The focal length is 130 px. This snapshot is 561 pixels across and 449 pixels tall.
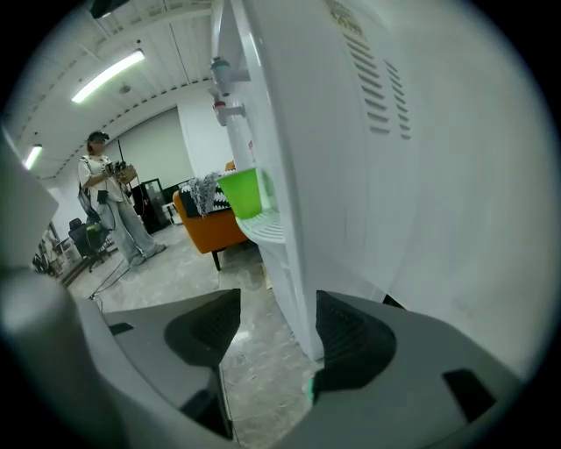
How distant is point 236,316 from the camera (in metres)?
0.083

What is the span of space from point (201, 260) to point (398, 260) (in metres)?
1.182

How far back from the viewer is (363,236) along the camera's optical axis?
0.138 meters

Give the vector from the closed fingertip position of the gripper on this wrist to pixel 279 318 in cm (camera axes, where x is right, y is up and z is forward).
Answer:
(1.3, -31.6, 36.3)

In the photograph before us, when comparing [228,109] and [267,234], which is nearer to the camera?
[267,234]

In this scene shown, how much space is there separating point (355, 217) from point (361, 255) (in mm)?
62

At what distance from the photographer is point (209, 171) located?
8.222 feet

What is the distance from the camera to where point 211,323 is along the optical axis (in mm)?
57

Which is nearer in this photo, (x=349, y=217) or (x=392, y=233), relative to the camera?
(x=349, y=217)

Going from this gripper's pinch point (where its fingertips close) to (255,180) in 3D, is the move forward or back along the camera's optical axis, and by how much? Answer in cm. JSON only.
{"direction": "forward", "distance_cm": 9.3}

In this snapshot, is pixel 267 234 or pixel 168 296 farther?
pixel 168 296

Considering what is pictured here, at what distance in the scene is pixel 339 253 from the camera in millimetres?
127

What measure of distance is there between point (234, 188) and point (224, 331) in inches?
6.97

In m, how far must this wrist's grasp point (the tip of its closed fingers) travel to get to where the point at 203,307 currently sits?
0.059

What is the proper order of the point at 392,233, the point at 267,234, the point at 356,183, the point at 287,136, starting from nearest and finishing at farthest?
1. the point at 287,136
2. the point at 356,183
3. the point at 267,234
4. the point at 392,233

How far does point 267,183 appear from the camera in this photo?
20.9 cm

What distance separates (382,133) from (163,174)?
12.067 ft

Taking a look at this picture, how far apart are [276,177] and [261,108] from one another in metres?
0.050

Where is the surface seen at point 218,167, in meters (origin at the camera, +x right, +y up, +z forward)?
(-1.246, 1.253, 2.516)

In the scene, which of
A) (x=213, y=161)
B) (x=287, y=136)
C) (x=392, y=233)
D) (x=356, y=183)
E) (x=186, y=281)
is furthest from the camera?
(x=213, y=161)

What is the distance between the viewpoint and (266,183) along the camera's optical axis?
211mm

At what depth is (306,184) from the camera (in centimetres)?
8.6

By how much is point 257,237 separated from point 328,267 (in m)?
0.088

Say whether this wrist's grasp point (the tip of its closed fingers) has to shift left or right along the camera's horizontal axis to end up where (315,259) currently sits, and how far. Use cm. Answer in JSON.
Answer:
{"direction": "right", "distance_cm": 4.1}

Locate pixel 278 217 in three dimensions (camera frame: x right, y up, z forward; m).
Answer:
(0.001, 0.015, 0.195)

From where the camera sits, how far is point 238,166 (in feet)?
0.982

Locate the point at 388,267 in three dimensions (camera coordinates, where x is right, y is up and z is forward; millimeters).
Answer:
(238, -85, 228)
